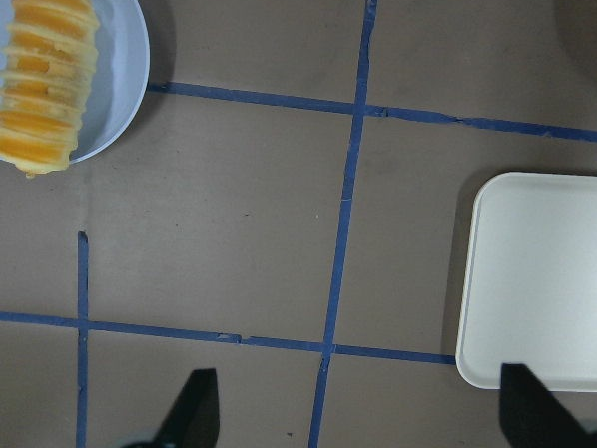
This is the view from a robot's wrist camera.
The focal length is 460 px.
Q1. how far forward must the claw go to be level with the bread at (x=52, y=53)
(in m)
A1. 0.223 m

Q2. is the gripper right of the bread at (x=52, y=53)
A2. Yes

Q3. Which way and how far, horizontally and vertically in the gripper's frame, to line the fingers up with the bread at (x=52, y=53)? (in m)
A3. 0.225 m to the left, 0.157 m up

